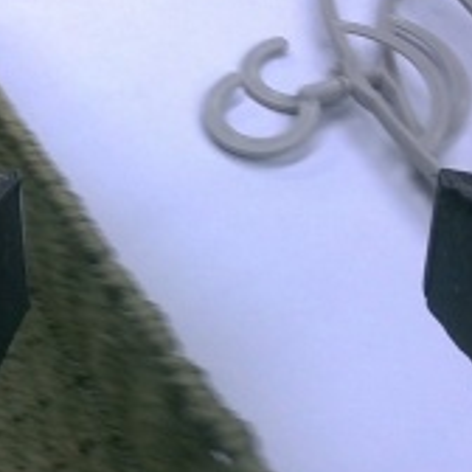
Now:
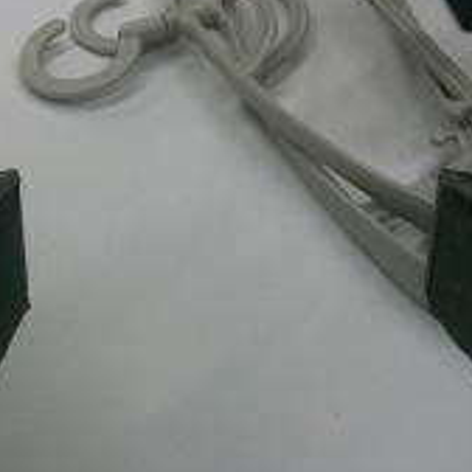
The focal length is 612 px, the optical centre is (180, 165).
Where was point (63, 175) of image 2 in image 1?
[259, 237]
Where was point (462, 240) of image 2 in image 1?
on the gripper
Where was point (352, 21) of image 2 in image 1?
out of view
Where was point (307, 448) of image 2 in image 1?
out of view
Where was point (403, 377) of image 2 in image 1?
out of view
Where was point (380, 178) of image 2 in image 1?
out of view
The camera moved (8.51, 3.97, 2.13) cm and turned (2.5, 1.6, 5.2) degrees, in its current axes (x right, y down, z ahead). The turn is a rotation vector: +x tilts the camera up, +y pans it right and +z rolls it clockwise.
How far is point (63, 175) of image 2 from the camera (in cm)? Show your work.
Match in image 1: (259, 237)
Lens distortion: small
With the camera's turn undone = (259, 237) rotated by (-2.5, -1.6, -5.2) degrees = (250, 257)
Parallax in x = 250 - 63 = 187 px
Pixels from centre = 250 - 180 = 70 px
Depth = (focal length × move right - pixels from centre × move ahead) / parallax = (612 × 8.51 - 70 × 2.13) / 187 = (5208.12 - 149.1) / 187 = 5059.02 / 187 = 27.1 cm
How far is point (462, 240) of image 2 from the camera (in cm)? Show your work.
Match in image 1: it moves with the camera, so can't triangulate
Estimated depth ≈ 9.1 cm
